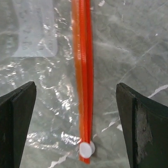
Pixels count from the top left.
Which one are the fingertips closer to: the zipper at (x=82, y=50) or the zip-top bag at (x=28, y=70)?
[A] the zip-top bag
[B] the zipper
[B]
